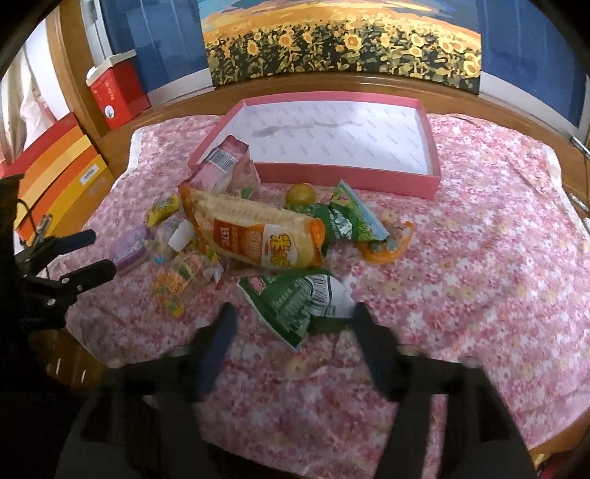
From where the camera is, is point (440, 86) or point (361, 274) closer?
point (361, 274)

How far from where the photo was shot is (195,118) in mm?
348

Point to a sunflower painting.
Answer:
(343, 48)

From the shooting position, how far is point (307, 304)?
4.82 inches

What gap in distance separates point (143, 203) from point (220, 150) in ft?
0.59

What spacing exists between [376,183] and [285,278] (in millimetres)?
127

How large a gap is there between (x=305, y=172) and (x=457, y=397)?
20.4 cm

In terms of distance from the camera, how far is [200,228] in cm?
14.7

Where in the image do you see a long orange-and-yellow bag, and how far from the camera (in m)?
[254, 232], 0.129 m

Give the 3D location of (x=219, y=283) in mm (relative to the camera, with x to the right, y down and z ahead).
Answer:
(-59, 28, 165)

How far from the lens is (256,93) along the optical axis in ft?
1.02

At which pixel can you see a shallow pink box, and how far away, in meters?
(350, 177), 0.196 meters

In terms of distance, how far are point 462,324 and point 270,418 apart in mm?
135

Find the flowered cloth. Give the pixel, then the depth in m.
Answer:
[479,258], 0.140 m

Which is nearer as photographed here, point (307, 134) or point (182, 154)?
point (307, 134)

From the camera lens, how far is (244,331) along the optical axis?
13.8 centimetres

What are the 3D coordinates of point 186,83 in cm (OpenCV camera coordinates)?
(-27.9, -41.7, 41.6)

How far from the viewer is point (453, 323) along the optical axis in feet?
0.39

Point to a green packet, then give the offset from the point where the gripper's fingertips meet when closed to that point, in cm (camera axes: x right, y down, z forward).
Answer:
(295, 299), offset (-0.1, -0.8, -0.6)

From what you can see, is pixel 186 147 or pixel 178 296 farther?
pixel 186 147

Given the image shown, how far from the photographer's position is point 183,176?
0.896 ft

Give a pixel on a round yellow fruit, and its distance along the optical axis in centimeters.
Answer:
(301,193), 19.8 centimeters

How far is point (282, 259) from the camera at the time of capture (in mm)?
137
